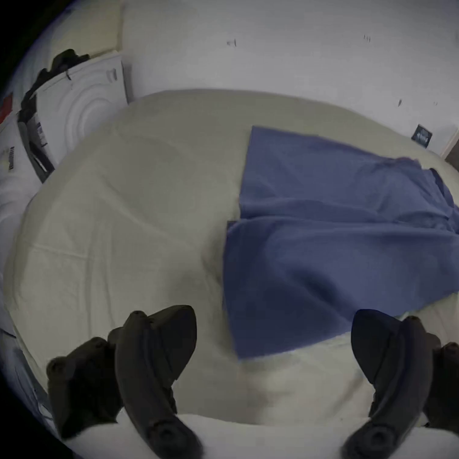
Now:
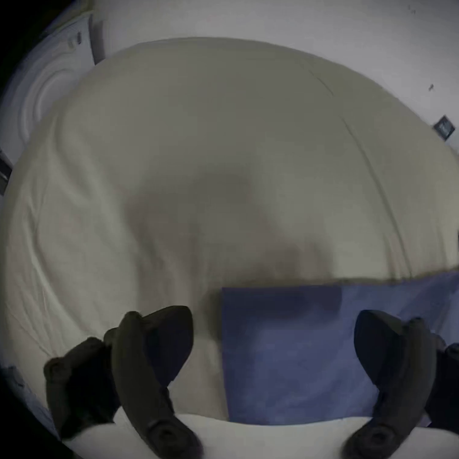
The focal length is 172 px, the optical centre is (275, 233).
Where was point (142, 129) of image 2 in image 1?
[200, 137]
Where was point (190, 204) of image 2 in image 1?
[235, 163]
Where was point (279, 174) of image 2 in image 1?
[280, 154]
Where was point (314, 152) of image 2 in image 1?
[300, 147]
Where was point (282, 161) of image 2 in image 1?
[281, 150]
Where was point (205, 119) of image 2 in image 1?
[237, 134]
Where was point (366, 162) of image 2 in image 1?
[334, 152]
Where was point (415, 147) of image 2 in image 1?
[382, 147]
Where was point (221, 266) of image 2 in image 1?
[253, 183]
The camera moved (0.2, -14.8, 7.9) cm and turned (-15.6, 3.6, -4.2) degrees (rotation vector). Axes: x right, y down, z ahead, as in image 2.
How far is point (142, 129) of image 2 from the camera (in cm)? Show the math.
Match in image 1: (200, 137)
Lens distortion: too large to triangulate
Depth ≈ 12.7 cm
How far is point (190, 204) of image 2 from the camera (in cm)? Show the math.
Match in image 1: (235, 163)
Lens distortion: too large to triangulate
Depth ≈ 12.1 cm
